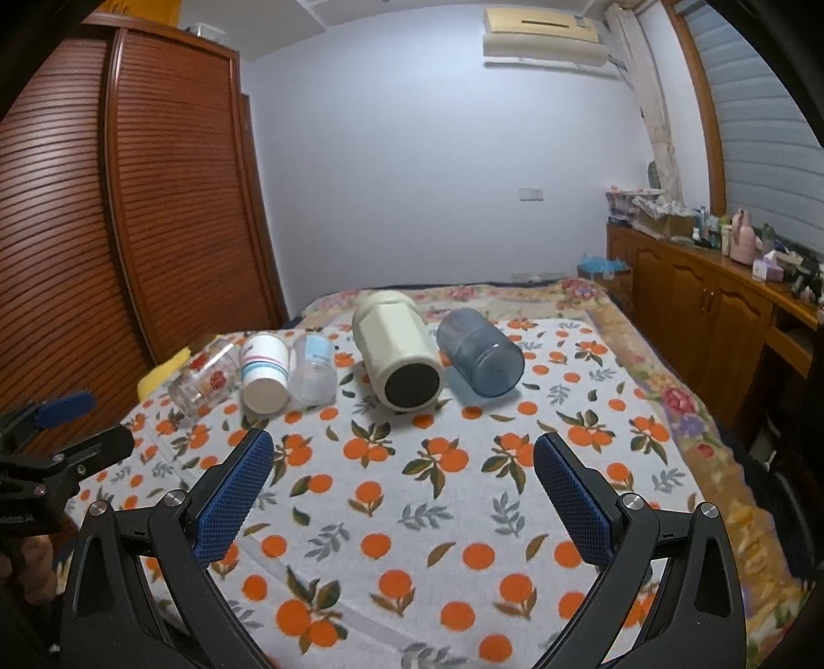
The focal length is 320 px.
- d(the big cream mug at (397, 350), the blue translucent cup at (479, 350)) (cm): 8.1
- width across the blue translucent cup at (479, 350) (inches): 2.4
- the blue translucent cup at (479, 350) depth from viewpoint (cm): 30.5
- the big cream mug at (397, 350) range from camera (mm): 292
